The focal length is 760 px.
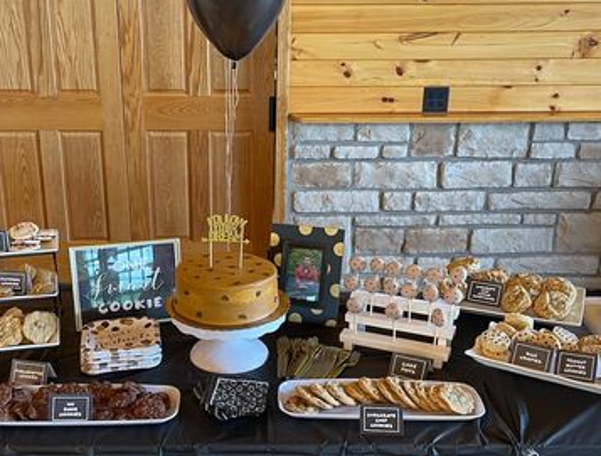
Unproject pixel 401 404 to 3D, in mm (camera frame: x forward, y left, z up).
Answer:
(1521, -202, -355)

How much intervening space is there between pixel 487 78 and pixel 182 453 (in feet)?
7.76

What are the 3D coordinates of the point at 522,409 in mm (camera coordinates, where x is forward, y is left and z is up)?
(1543, -445, -366)

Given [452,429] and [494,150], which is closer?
[452,429]

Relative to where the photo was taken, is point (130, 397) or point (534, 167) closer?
point (130, 397)

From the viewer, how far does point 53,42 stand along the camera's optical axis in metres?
3.19

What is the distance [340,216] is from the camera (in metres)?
3.30

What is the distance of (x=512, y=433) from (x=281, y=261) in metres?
0.67

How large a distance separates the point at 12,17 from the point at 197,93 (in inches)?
32.7

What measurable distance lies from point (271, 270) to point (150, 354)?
13.0 inches

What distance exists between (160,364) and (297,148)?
5.53ft

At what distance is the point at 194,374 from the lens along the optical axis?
1639mm

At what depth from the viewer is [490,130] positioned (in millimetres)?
3268

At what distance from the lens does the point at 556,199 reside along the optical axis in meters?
3.38

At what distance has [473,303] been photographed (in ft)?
6.33

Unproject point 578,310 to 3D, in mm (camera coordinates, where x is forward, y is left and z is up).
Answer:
(1918, -683, -205)

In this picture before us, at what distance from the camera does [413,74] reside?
3242 mm

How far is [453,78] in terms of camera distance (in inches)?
128

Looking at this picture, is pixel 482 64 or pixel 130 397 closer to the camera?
pixel 130 397

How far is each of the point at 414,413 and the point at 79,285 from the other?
0.85 meters

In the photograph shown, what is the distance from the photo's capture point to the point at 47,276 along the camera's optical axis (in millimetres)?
1874
